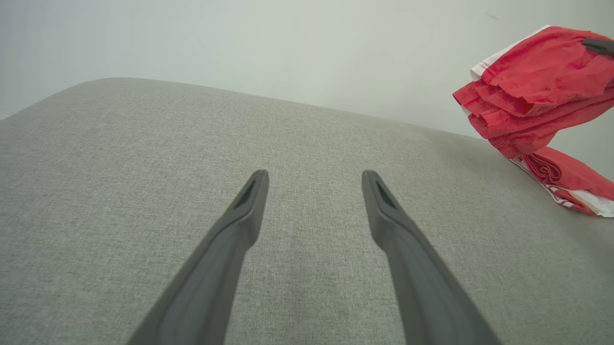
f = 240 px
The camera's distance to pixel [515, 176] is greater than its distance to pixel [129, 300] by 21.2 cm.
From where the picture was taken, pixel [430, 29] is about 47.4 cm away.
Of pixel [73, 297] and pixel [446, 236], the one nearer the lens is pixel [73, 297].
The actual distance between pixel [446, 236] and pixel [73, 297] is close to 27.9 cm.
